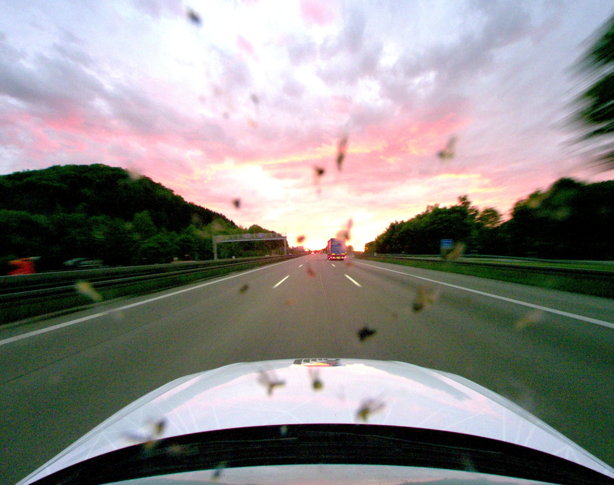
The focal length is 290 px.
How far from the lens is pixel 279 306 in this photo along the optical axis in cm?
816

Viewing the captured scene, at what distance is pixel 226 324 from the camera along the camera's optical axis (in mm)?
6190

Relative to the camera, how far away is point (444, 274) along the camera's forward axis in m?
17.4

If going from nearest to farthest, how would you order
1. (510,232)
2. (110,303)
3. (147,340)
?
(147,340) → (110,303) → (510,232)

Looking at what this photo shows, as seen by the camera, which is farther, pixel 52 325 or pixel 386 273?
pixel 386 273

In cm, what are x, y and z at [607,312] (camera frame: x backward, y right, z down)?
(-647, 702, 161)

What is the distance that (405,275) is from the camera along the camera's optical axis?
17600 millimetres

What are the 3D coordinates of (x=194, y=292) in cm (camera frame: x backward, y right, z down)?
(-1163, -455, 201)

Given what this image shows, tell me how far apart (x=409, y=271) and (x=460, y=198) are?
5231 cm

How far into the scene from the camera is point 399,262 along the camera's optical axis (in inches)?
1269

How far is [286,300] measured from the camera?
364 inches

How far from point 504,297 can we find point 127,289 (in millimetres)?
14371

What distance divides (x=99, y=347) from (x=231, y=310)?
3.16m

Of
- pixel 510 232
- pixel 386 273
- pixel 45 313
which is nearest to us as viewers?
pixel 45 313

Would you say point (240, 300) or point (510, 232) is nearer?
point (240, 300)

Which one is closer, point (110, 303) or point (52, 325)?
point (52, 325)

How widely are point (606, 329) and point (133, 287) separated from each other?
15.1m

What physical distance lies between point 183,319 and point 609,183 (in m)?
54.3

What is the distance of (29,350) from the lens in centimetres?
477

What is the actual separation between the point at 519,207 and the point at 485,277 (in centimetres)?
4119

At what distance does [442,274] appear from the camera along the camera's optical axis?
17.5 m

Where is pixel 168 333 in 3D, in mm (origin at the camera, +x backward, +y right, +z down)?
(-5509, -2661, 1736)

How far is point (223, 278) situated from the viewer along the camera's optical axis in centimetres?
1836
